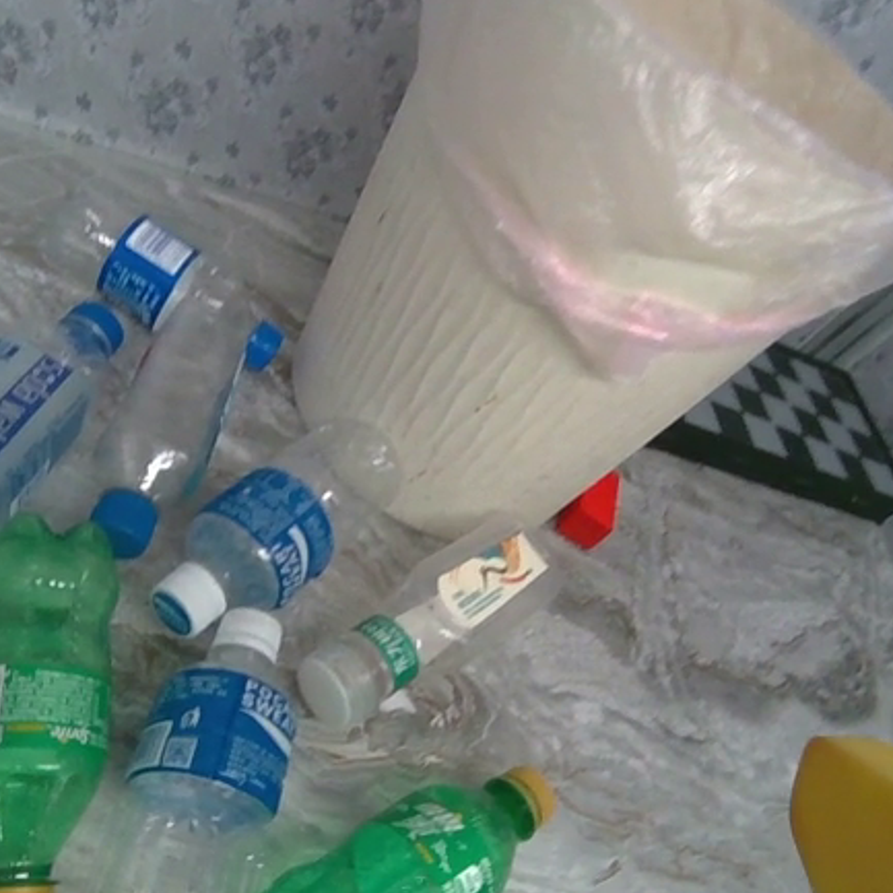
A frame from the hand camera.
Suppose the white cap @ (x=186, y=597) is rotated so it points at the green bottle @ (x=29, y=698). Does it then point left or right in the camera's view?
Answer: left
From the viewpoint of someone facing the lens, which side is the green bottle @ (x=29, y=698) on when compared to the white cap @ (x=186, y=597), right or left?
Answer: right
